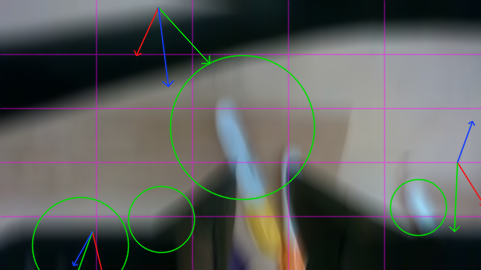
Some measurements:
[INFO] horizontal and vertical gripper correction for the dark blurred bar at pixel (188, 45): left: 33 mm; up: 57 mm
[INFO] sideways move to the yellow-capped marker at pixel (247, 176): left: 7 mm
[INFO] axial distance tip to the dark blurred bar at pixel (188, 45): 13 mm
